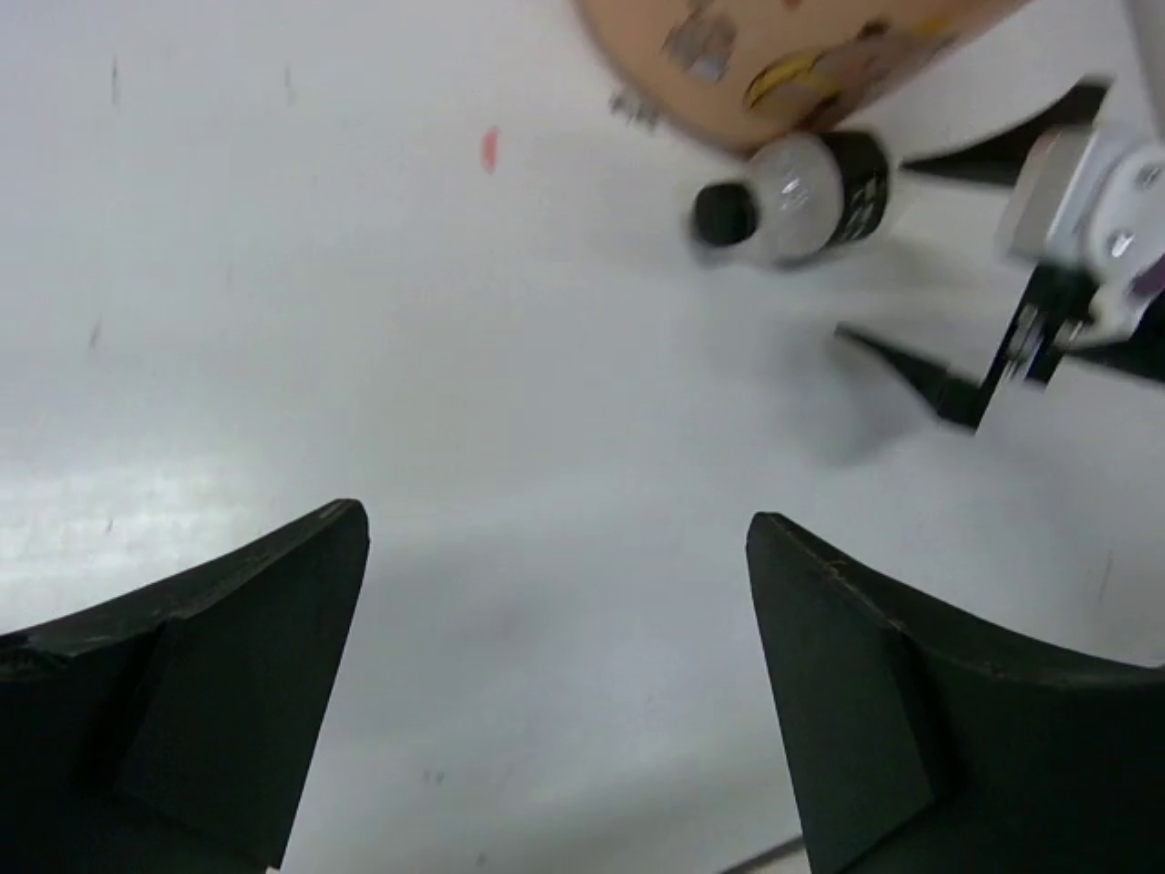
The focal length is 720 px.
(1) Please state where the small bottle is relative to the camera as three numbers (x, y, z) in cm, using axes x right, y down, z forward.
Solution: [11.5, -12.5, 35.8]
